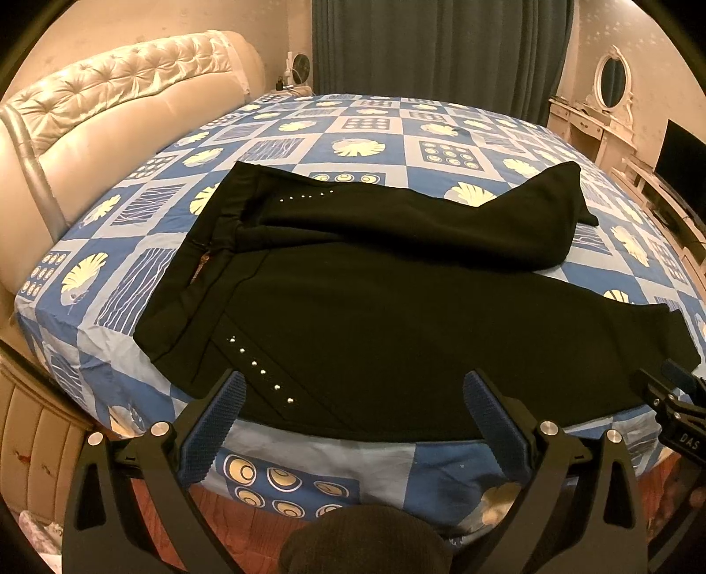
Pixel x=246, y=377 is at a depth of 202 mm.
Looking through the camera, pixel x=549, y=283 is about 275 mm away.
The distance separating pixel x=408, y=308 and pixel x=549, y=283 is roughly 198 mm.
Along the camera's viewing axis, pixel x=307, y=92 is 1542 mm out.
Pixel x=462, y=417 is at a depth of 182 mm.
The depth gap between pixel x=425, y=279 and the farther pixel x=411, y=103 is 812 mm.
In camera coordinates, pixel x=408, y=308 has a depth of 251 mm.
